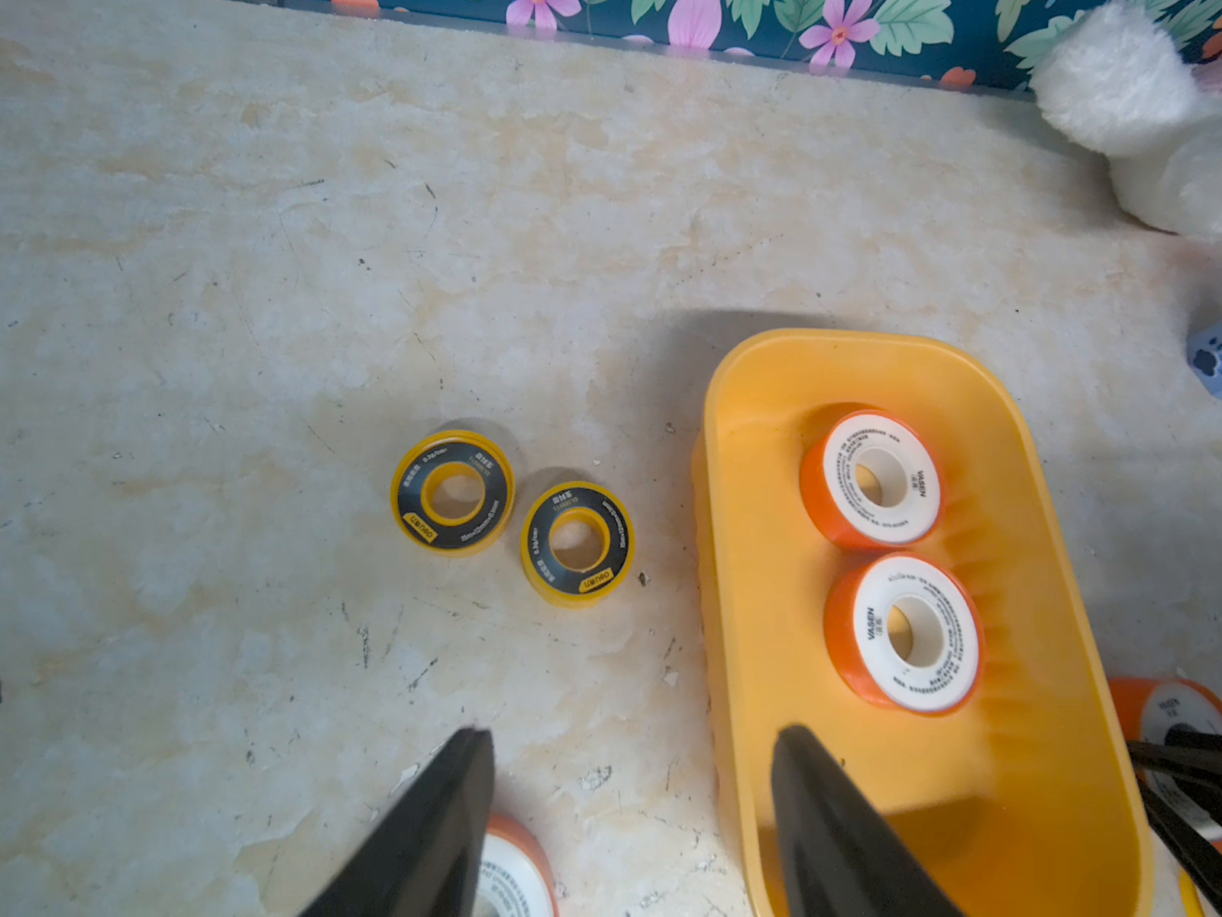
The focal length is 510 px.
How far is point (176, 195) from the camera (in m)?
0.28
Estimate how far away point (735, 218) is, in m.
0.35
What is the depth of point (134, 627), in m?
0.22
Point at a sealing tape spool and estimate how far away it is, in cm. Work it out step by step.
Location: (922, 676)
Opposite edges: (839, 674), (972, 604)
Apparent size = √((972 - 839)² + (674 - 604)²) = 150 px
True size ≈ 7.3 cm
Distance = focal length × true size / apparent size = 510 × 7.3 / 150 = 24.8 cm
